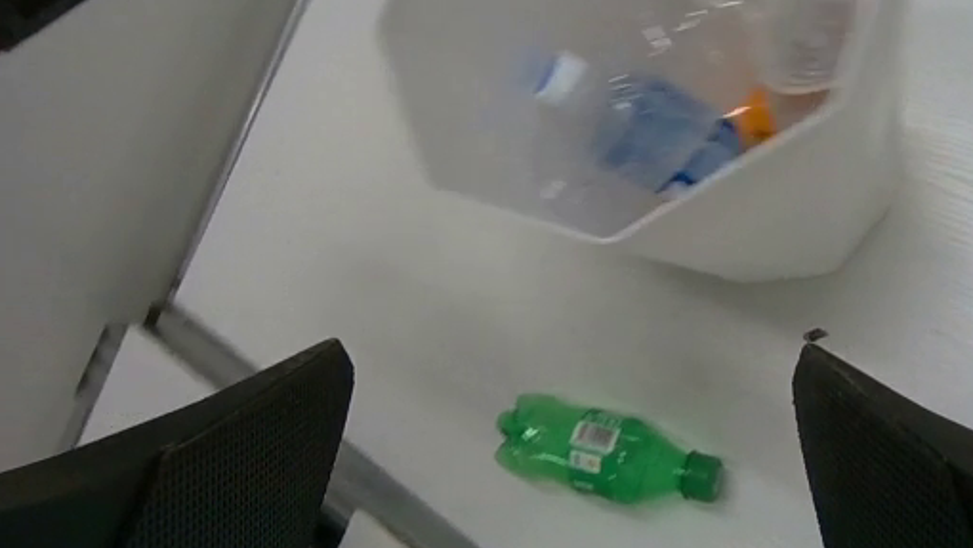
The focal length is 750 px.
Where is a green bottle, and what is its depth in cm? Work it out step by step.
Location: (607, 455)
Endpoints: (496, 423), (720, 486)
Size in the image = √((720 - 496)² + (486 - 423)²) = 233 px
Actual size ≈ 16.5 cm
Distance from the camera = focal length · actual size / size in the image = 750 · 16.5 / 233 = 53.1 cm
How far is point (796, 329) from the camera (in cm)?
50.7
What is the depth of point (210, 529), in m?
0.097
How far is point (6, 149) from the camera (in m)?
0.701
